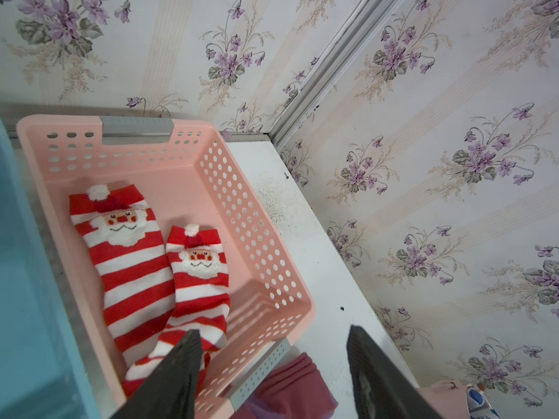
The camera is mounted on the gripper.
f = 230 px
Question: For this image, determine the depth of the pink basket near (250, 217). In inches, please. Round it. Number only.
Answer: 14

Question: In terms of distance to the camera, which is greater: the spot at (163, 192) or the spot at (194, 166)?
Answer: spot at (194, 166)

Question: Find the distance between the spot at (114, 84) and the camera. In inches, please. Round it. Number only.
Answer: 12

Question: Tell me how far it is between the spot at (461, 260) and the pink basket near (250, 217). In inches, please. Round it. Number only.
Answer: 16

